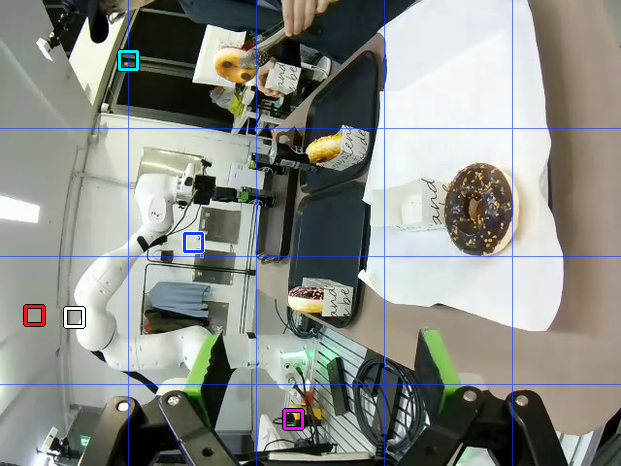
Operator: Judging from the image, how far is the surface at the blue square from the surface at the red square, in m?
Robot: 2.02 metres.
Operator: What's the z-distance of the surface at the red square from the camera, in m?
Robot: 2.79 metres.
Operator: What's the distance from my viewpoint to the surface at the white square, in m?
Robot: 3.55 metres.
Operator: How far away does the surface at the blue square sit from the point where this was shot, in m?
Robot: 4.01 metres.
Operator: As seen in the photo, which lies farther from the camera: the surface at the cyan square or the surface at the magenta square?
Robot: The surface at the cyan square.
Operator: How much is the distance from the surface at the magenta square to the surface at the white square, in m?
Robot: 3.82 metres.
